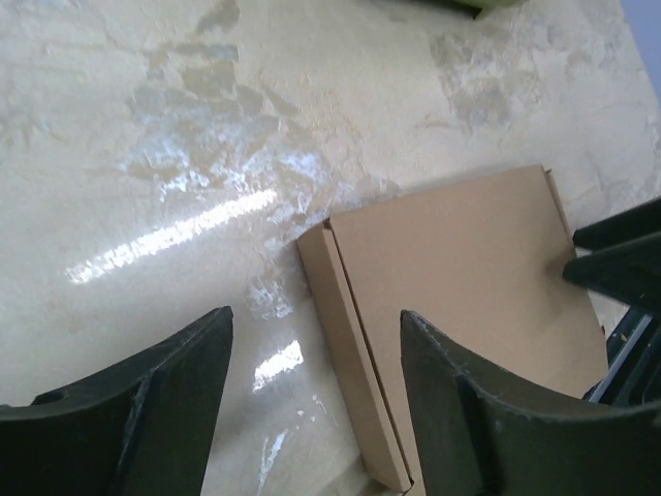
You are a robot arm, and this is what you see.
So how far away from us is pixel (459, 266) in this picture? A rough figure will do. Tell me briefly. The distance from the camera to pixel (459, 266) is 0.23 metres.
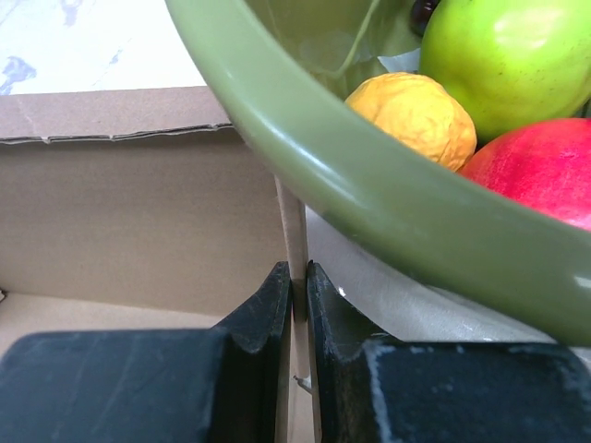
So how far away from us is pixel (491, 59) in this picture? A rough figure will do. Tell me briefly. The distance from the camera to pixel (491, 59) is 0.14 metres.
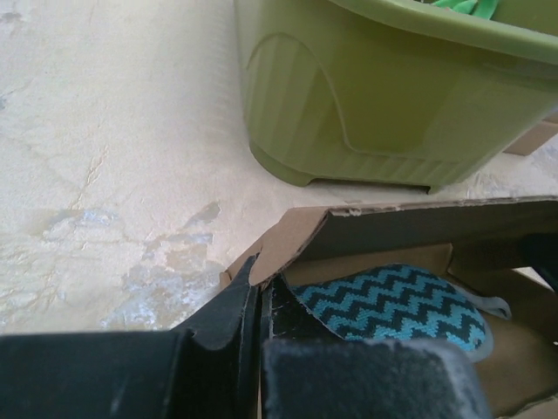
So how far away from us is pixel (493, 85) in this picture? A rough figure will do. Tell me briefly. The distance from the camera to pixel (493, 85) is 0.21 metres.
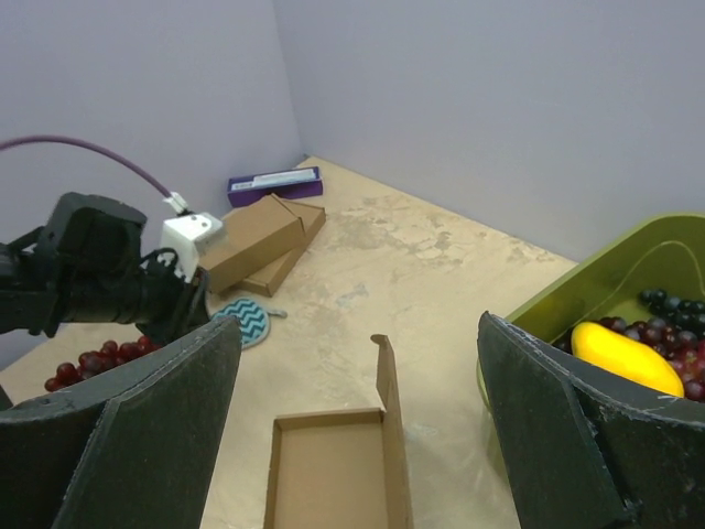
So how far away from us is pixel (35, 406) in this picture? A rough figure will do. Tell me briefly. The distance from the camera to pixel (35, 406) is 0.07 metres.
